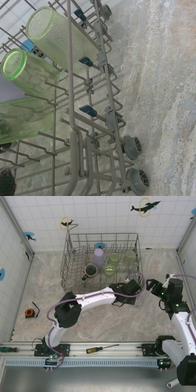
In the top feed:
distance from fingertips to the green tumblers at (7, 122) (millimeters): 267
